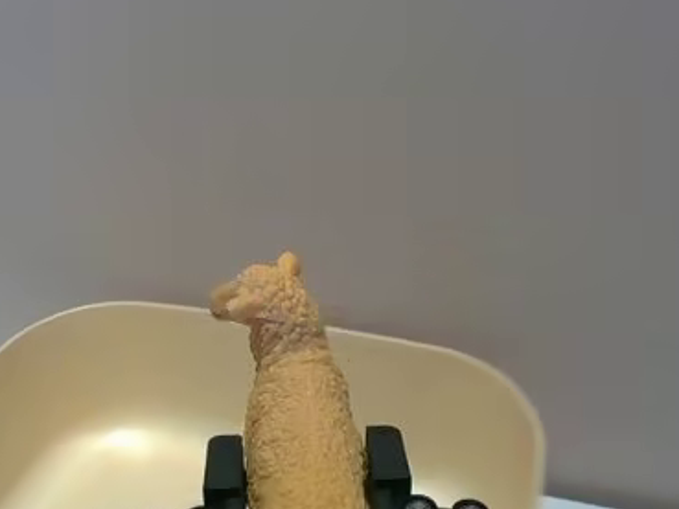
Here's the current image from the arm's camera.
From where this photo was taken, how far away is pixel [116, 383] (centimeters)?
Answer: 37.2 centimeters.
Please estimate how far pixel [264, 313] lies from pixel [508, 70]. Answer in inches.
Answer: 5.7 inches.
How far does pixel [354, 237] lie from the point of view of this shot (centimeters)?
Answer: 32.0 centimeters.
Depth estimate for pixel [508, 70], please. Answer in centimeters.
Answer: 26.9 centimeters.
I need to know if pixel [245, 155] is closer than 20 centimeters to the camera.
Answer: No.
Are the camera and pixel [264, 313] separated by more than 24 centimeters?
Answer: No.
